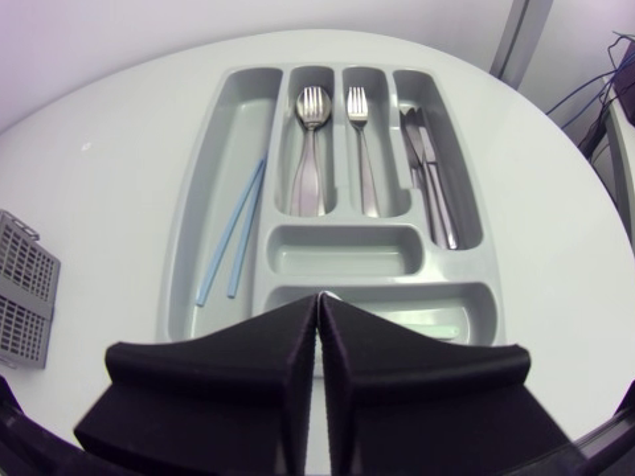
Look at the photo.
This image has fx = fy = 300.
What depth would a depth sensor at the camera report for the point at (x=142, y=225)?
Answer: 30.2 centimeters
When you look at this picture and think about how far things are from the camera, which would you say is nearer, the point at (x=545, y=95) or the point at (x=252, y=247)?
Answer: the point at (x=252, y=247)
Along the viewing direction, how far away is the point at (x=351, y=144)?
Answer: 34.3 centimeters
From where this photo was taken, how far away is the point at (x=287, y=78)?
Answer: 32.7 centimeters
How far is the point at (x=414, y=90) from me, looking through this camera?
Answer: 36.1 centimeters
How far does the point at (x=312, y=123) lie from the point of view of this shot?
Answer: 34.7 centimeters
